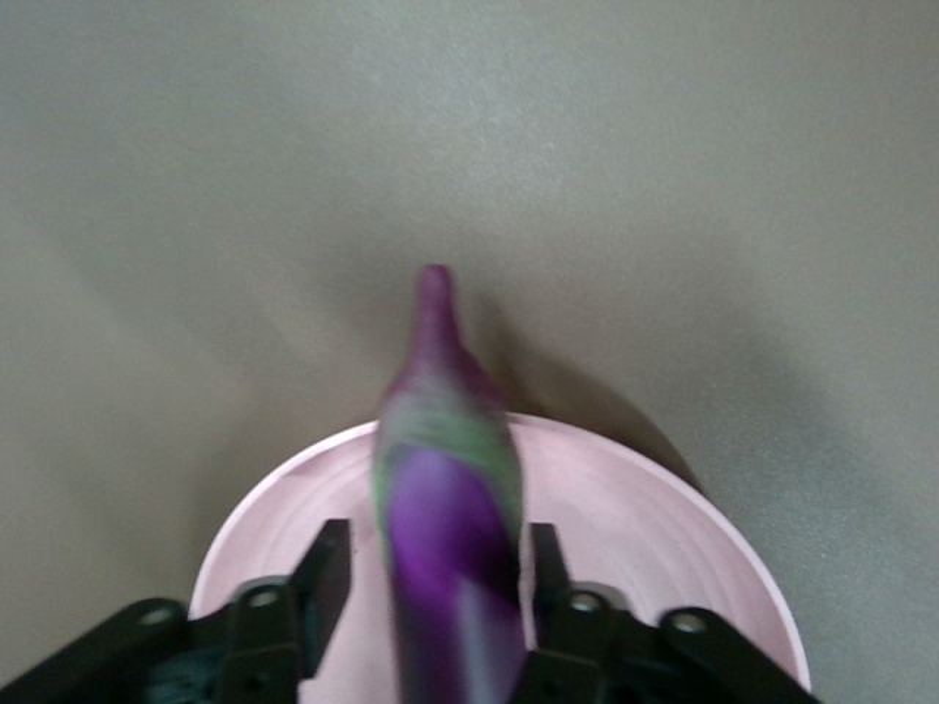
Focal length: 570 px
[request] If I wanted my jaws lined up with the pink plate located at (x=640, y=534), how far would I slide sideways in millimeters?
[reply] right by 64
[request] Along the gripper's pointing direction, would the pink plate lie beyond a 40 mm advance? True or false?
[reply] False
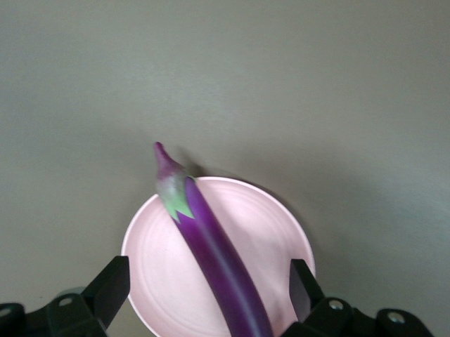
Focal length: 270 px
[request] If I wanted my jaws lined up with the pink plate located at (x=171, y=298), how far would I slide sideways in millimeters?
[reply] left by 53
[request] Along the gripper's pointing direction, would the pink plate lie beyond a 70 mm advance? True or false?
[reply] True
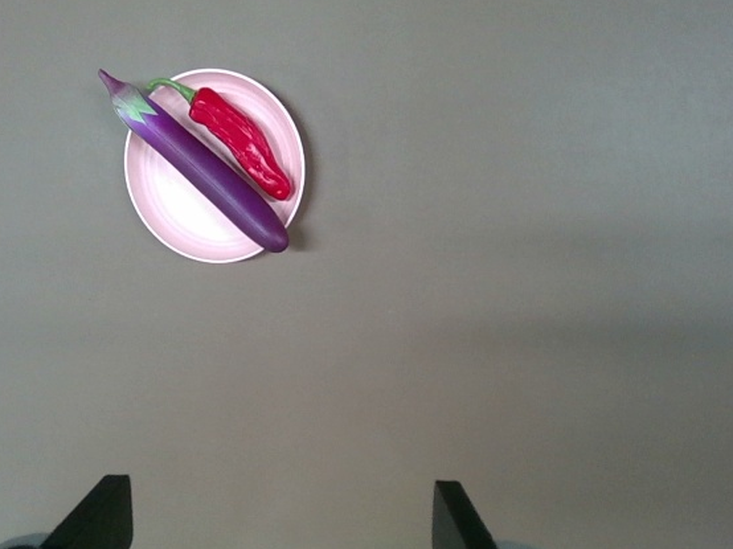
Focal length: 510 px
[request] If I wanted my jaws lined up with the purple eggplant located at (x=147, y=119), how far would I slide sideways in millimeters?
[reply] left by 154
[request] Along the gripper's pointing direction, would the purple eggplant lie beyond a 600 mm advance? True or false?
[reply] False
